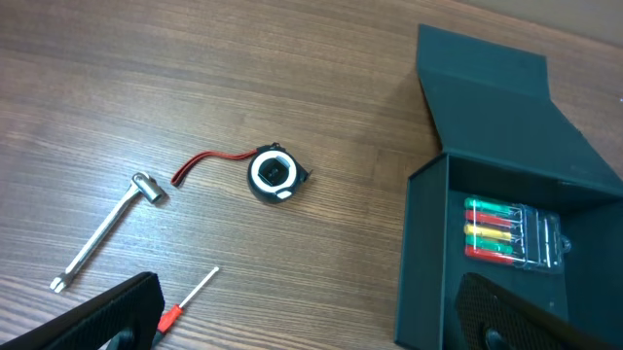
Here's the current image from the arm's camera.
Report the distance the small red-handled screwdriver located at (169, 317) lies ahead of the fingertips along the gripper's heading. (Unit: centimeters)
12.9
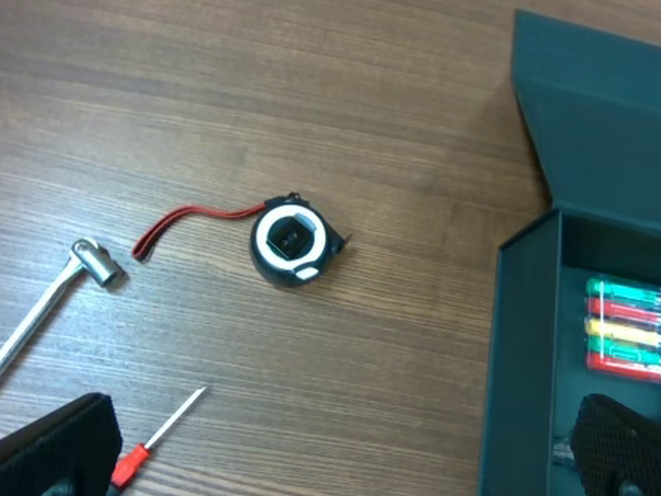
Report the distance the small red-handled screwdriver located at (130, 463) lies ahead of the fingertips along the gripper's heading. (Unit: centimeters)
12.9
